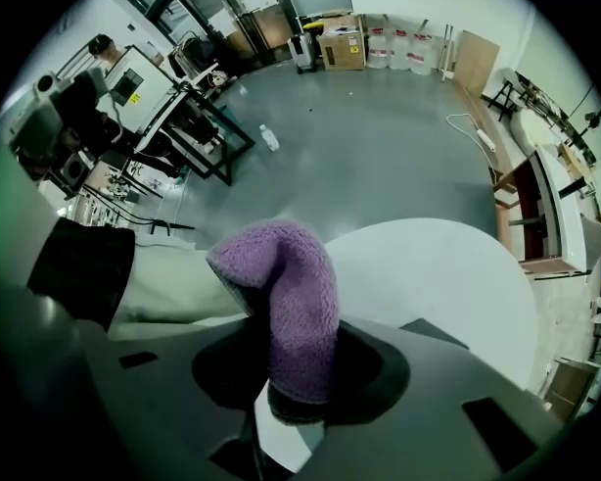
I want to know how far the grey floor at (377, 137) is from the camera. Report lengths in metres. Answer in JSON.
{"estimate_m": 0.871}
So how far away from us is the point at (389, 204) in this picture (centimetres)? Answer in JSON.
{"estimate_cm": 75.6}
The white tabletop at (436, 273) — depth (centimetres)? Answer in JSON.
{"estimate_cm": 12.6}
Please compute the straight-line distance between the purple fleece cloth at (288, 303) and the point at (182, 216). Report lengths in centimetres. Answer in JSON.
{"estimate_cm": 186.6}
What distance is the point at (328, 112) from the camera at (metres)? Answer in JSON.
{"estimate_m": 1.064}
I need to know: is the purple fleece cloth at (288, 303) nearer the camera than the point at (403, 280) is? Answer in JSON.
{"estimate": true}
